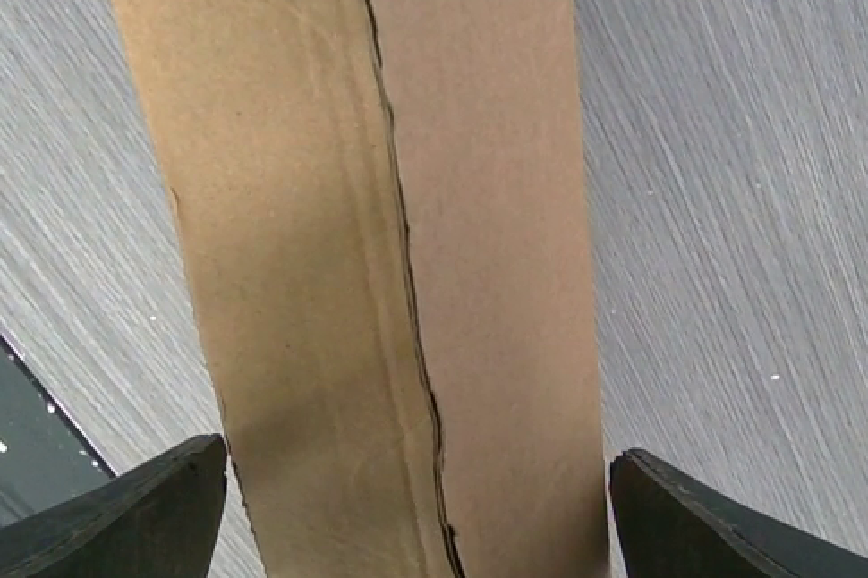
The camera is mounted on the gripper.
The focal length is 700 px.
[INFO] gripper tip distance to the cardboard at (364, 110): 0.08 m
